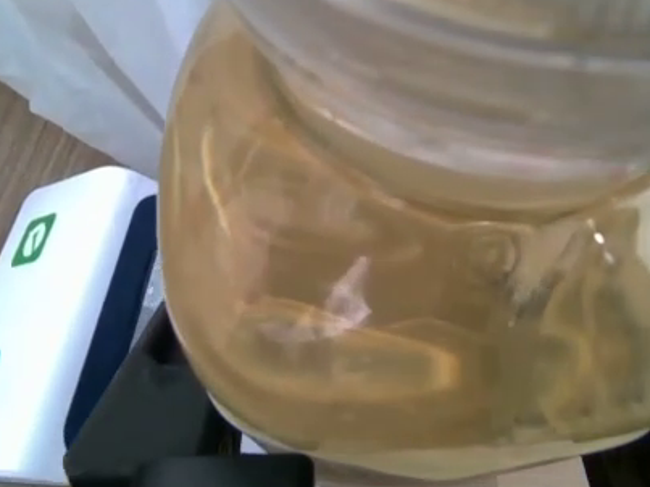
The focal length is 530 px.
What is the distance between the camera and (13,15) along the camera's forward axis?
0.546 feet

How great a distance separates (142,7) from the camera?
0.17 metres

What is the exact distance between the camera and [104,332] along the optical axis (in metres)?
0.16

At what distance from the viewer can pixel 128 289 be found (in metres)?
0.17

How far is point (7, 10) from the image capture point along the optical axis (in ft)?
0.54

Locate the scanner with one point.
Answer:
(34, 342)

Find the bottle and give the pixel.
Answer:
(458,295)
